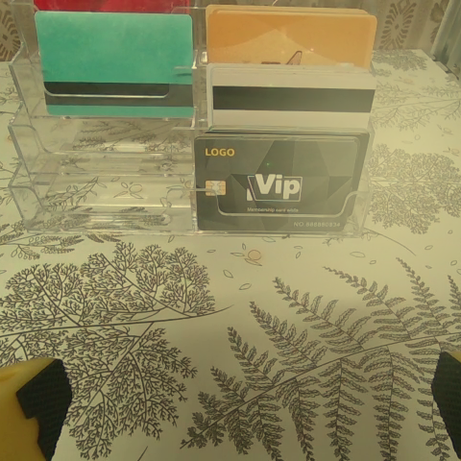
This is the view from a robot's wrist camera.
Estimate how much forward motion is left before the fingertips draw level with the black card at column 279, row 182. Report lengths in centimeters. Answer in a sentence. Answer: Ignoring sideways offset, the black card at column 279, row 182 is ahead of the fingertips along the approach axis by 12.7 centimeters.
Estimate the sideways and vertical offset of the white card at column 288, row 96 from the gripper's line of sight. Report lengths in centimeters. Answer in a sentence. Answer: To aim the arm at the white card at column 288, row 96, jog it 2.1 centimeters to the right and 5.2 centimeters up.
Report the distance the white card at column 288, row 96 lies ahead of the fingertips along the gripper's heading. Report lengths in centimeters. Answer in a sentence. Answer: Only counting the approach direction, the white card at column 288, row 96 is forward of the fingertip plane by 13.9 centimeters.
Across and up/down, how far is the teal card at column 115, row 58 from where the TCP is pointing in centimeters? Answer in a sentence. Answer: To face the teal card at column 115, row 58 head-on, the hand should translate 7.3 centimeters to the left and 7.1 centimeters up.
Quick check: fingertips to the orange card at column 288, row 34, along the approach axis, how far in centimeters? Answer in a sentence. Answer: The along-axis distance from the fingertips to the orange card at column 288, row 34 works out to 15.4 centimeters.
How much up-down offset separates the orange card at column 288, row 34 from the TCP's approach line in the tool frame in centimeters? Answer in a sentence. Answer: To bring the jaws onto the orange card at column 288, row 34 vertically in the wrist view, the gripper should travel 8.2 centimeters up.
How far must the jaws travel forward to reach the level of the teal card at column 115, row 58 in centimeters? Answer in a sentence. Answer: The forward distance from the fingertips along the gripper's pointing direction to the teal card at column 115, row 58 is 15.7 centimeters.
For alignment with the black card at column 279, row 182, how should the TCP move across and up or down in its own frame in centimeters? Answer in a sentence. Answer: Before approaching the black card at column 279, row 182, the arm must first move 1.7 centimeters to the right and 0.8 centimeters up.
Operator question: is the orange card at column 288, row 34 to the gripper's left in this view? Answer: No
